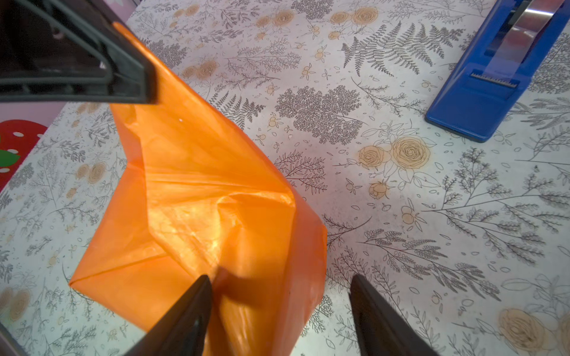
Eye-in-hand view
Prompt: How much distance lies between the surface at (109, 250) and the surface at (196, 249), point to point?
(1) 17.9 centimeters
(2) 82.5 centimeters
(3) 38.4 centimeters
(4) 8.3 centimeters
Response: 4

Prompt: Find the depth of the surface at (193, 165).
(1) 20.3 centimeters
(2) 9.6 centimeters
(3) 4.5 centimeters
Response: 2

Prompt: Identify the one closer to the camera: the surface at (196, 249) or the surface at (82, 91).
(1) the surface at (196, 249)
(2) the surface at (82, 91)
Response: 2

Prompt: camera to the surface at (109, 250) distance pls
(1) 2.6 centimeters
(2) 13.5 centimeters
(3) 7.8 centimeters
(4) 4.6 centimeters
Response: 2

Prompt: Camera distance of the surface at (243, 40)?
(1) 13.0 centimeters
(2) 18.7 centimeters
(3) 38.8 centimeters
(4) 26.9 centimeters
Response: 3

